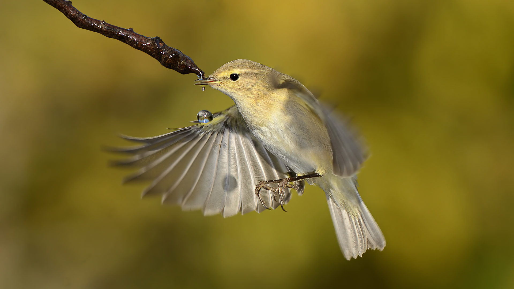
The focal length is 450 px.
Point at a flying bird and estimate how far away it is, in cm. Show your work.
Position in the image: (259, 156)
Endpoints: (125, 137), (355, 174)
Apparent size = √((355 - 125)² + (174 - 137)²) = 233 px
Actual size ≈ 9.9 cm
Distance = focal length × actual size / apparent size = 450 × 9.9 / 233 = 19.1 cm
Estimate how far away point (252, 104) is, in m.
0.161
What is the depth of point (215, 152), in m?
0.206
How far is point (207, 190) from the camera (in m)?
0.202
